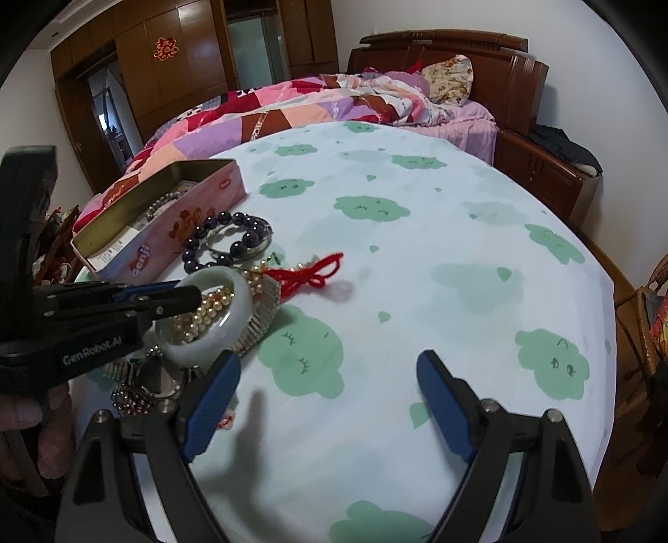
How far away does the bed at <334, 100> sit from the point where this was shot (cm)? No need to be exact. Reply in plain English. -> The depth of the bed at <334, 100> is 87cm.
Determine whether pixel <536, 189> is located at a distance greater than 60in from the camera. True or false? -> false
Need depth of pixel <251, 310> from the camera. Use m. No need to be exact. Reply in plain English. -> In camera coordinates, pixel <251, 310> has a depth of 0.15m.
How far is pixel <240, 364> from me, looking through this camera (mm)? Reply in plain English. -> The range from the camera to pixel <240, 364> is 113mm.
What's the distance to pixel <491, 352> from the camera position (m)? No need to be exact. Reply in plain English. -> Measured from the camera, pixel <491, 352> is 0.12m away.
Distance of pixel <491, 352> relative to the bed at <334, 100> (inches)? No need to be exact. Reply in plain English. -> The real-world distance between the bed at <334, 100> and pixel <491, 352> is approximately 43in.
